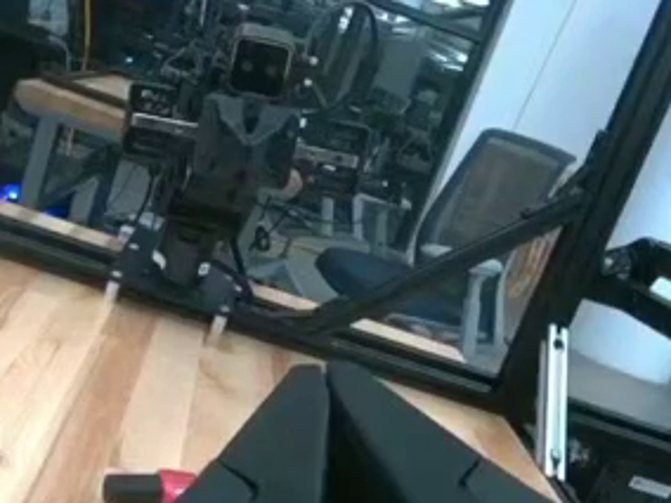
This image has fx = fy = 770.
At what distance from the camera does the point at x=67, y=251 appear in inches?
29.8 inches.
Depth to the point at x=504, y=161, please. Give it in inches.
104.3 inches.
Check which of the point at x=648, y=208 and the point at x=445, y=419 is farther from the camera.
The point at x=648, y=208.
Depth order question: does the point at x=114, y=298 come after the point at x=383, y=414 going away from the camera? Write 1 for yes and 0 for no.
1
Depth reading at the point at x=164, y=225 in inches?
28.5 inches.
